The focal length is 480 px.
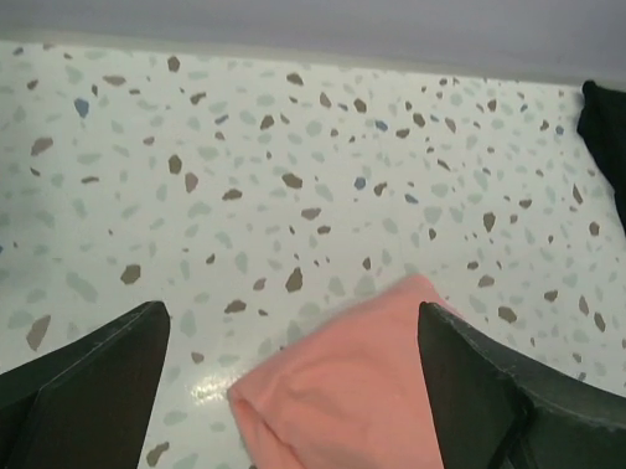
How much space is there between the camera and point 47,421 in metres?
0.081

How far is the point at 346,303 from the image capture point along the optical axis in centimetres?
44.4

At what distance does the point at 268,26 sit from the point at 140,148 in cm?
20.0

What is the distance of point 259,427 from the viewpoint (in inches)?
14.65

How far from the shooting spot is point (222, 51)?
1.712 feet

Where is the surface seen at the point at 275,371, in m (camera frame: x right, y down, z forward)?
(-0.028, 0.105, 0.372)

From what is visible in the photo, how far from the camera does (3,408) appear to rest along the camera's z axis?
7.1 centimetres

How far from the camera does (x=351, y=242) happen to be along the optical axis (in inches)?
18.49

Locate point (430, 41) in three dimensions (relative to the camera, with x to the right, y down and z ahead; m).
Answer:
(0.142, -0.233, 0.579)

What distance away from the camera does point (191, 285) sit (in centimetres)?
41.5

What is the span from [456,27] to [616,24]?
21.5cm

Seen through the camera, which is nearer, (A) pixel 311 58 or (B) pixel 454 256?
(B) pixel 454 256

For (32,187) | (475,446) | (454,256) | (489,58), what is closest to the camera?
(475,446)

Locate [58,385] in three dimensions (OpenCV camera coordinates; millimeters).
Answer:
(-45, 26, 84)

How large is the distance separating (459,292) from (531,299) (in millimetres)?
83

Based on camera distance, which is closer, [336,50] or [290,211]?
[290,211]

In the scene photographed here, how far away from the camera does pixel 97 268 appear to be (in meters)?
0.401

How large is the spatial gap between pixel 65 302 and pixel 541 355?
1.435 ft

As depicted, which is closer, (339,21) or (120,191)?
(120,191)

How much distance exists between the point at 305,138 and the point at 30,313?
29.6cm

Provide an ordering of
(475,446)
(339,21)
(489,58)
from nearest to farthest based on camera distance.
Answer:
1. (475,446)
2. (339,21)
3. (489,58)

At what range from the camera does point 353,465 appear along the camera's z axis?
36.2 cm

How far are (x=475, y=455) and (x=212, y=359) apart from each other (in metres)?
0.326
